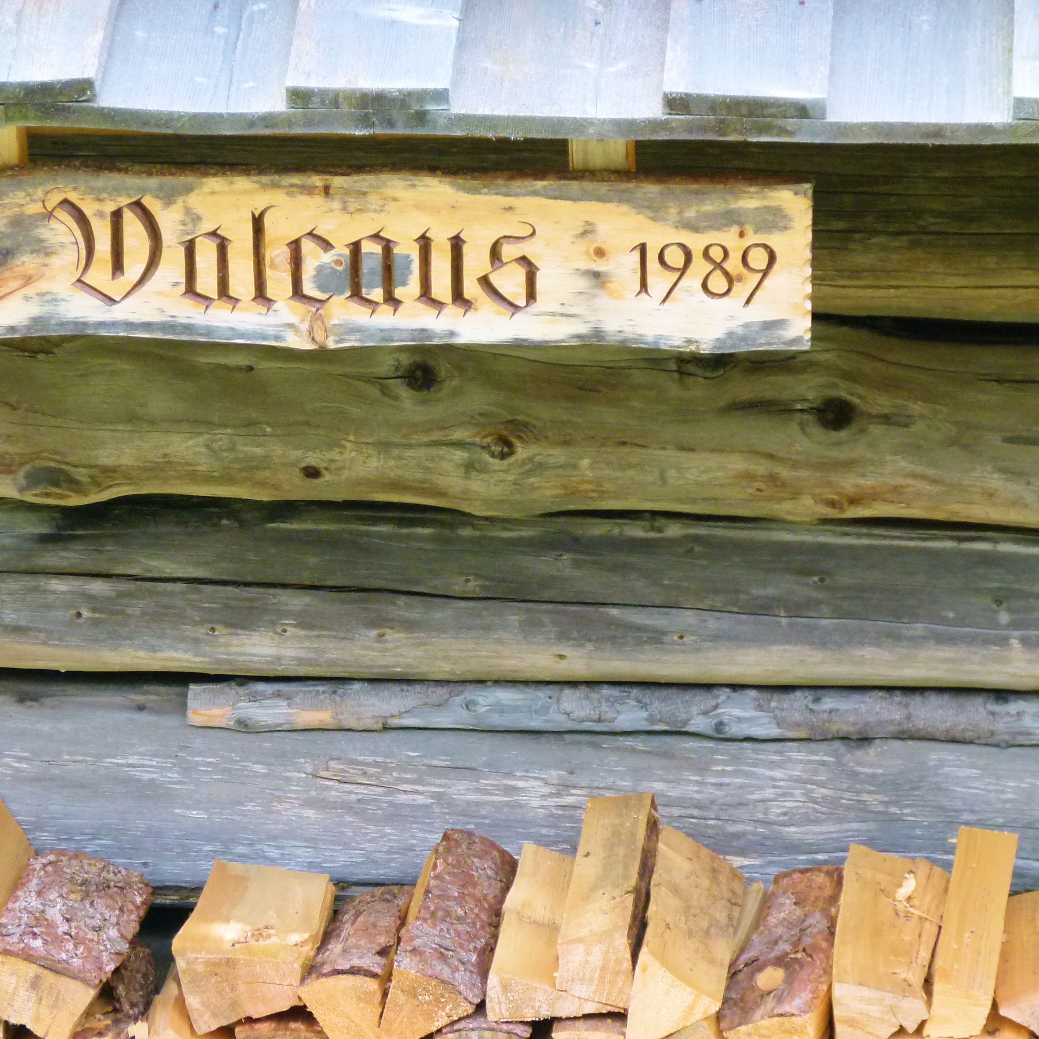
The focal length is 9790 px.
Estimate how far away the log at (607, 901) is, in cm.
904.4
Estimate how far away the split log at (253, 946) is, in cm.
936.9
